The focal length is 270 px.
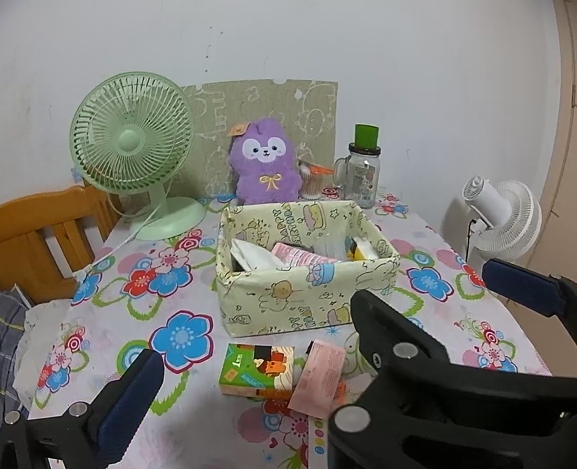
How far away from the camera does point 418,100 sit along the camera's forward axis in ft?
2.111

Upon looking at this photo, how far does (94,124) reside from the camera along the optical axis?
12.95 inches

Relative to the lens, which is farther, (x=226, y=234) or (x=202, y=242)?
(x=202, y=242)

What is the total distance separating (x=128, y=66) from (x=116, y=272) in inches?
18.49

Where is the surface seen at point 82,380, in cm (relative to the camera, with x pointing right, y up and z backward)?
(-25.4, -16.8, -22.7)

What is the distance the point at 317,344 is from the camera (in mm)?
291

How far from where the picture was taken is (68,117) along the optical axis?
1.530 ft

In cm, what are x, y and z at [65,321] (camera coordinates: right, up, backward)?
(-34.7, -12.2, -30.2)

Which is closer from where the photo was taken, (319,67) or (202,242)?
(202,242)

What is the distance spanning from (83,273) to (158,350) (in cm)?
25.1

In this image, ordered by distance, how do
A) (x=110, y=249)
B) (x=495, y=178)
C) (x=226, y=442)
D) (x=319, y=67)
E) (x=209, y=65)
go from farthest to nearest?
1. (x=495, y=178)
2. (x=319, y=67)
3. (x=209, y=65)
4. (x=110, y=249)
5. (x=226, y=442)

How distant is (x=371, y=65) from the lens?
1.898 feet

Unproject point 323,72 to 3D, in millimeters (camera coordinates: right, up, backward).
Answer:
(86, 396, -574)

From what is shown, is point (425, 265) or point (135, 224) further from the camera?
point (135, 224)

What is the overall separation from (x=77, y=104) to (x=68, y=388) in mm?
622

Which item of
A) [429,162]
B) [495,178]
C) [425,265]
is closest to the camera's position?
[425,265]

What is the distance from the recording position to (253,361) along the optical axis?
0.819 feet

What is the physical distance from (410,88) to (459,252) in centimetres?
68.3

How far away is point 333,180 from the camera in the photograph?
70.6 centimetres

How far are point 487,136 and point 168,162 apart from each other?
975 millimetres

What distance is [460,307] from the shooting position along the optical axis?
34.7 cm

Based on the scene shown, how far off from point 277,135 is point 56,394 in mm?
620

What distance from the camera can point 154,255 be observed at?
45.5 centimetres
